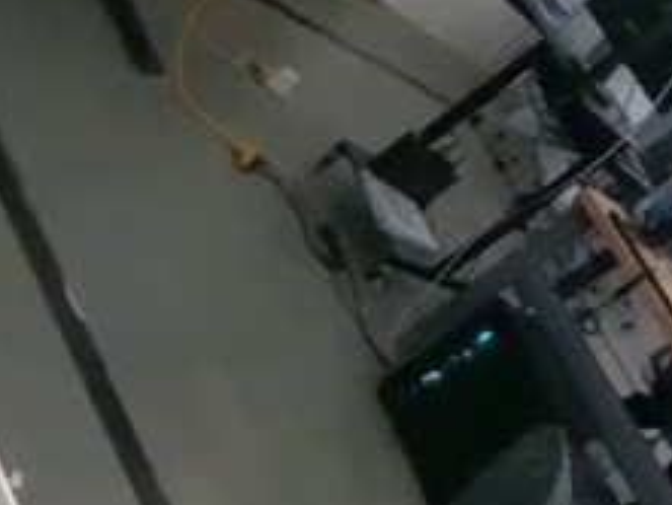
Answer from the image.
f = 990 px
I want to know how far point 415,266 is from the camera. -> roughly 3.45 m
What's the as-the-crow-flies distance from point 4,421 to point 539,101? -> roughly 2.16 m
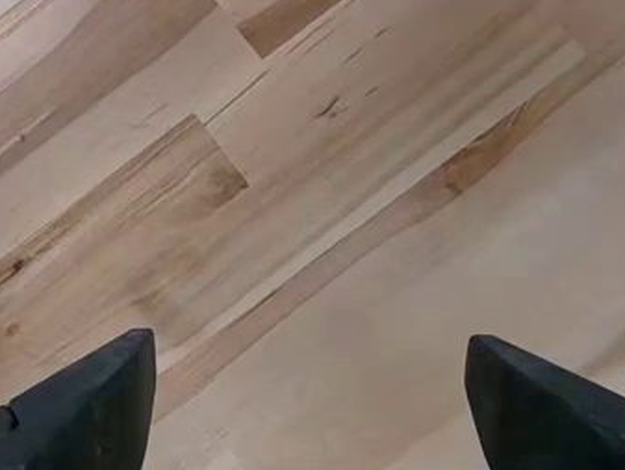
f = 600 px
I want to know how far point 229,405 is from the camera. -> roughly 0.26 m
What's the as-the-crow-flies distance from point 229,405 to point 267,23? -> roughly 0.17 m
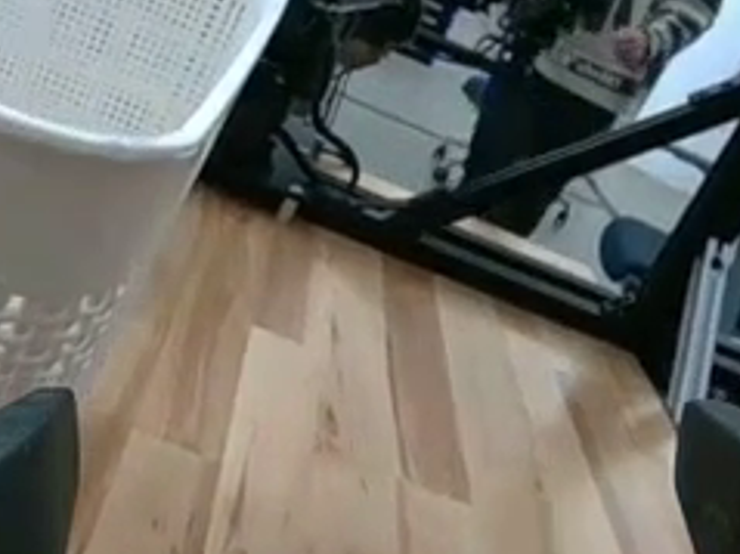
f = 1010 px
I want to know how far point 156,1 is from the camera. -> roughly 0.39 m
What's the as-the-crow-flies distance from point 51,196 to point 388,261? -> roughly 0.65 m
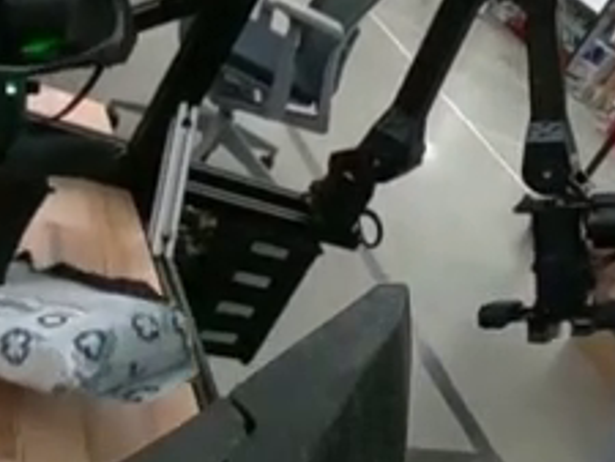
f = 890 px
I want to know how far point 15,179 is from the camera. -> roughly 0.65 m
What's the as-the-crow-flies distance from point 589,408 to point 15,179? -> roughly 2.80 m
